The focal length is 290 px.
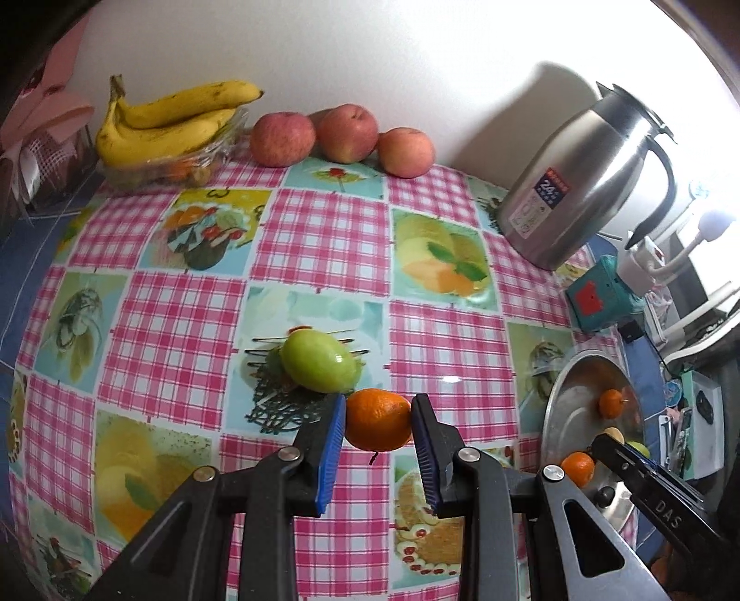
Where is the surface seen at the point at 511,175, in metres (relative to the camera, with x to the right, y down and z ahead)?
(0.225, -0.246, 0.381)

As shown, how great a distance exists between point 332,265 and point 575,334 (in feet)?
1.006

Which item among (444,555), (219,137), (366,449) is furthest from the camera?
(219,137)

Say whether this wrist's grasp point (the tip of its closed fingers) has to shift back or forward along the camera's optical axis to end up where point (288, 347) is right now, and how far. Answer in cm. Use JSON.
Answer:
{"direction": "forward", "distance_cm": 4.6}

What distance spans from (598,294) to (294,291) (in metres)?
0.347

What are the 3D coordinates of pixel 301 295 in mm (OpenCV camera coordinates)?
(-60, -25, 228)

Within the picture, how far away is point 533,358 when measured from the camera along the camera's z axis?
26.4cm

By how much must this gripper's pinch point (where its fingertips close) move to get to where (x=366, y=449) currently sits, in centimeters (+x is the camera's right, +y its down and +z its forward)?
(-0.4, 2.1, -1.0)

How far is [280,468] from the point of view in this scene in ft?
0.221

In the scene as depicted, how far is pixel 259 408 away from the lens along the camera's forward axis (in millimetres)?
185

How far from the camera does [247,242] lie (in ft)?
0.769

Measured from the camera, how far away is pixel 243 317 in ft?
0.682

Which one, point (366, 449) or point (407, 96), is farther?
point (407, 96)

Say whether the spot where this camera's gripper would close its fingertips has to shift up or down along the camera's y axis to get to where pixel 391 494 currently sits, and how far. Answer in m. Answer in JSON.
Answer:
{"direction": "down", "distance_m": 0.089}

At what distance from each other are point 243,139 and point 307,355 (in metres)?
0.321

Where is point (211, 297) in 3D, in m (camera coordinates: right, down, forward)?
(-0.135, -0.024, 0.206)

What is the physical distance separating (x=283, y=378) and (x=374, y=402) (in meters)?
0.105

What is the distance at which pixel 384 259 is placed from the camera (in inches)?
10.33

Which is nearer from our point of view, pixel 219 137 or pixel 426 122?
pixel 219 137

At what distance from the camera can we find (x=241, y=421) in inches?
6.98

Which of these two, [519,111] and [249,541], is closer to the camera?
[249,541]

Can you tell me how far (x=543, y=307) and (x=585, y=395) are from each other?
4.74 inches

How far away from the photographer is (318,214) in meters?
0.267

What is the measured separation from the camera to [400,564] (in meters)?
0.156

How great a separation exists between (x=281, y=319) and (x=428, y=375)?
0.127 metres

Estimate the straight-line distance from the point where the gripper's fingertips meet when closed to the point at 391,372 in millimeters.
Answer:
91

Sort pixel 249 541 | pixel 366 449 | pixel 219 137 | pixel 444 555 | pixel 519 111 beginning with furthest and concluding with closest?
pixel 519 111
pixel 219 137
pixel 444 555
pixel 366 449
pixel 249 541
